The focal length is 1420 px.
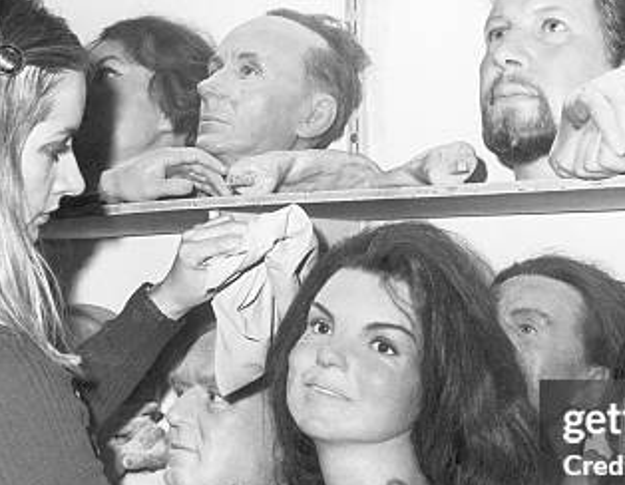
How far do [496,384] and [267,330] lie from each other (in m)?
0.30

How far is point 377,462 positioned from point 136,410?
0.49 metres

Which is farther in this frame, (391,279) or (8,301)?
(391,279)

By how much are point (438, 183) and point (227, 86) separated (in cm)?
38

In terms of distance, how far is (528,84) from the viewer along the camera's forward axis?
5.46 feet

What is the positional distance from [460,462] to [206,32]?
862mm

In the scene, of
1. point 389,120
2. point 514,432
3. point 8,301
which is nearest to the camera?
point 8,301

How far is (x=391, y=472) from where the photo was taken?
1.66 metres

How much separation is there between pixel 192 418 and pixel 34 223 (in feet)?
1.91

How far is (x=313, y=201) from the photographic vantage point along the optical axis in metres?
1.74

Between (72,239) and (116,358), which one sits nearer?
(116,358)

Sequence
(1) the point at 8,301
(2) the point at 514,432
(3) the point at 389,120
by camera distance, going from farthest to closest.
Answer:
(3) the point at 389,120 > (2) the point at 514,432 > (1) the point at 8,301

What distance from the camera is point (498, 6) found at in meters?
1.71

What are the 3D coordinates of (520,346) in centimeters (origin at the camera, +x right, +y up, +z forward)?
(24, -12, 166)

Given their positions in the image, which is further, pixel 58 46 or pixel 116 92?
pixel 116 92

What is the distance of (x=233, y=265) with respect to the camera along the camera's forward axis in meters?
1.73

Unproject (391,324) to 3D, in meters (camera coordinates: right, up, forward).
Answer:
(0.09, -0.10, 1.66)

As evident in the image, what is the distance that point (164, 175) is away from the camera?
1914mm

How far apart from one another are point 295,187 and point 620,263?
42cm

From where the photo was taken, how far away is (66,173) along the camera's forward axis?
1378 mm

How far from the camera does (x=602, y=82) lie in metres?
1.53

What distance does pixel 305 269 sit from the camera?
1.79 meters

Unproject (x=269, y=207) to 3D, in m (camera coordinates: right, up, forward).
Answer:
(-0.06, 0.05, 1.87)
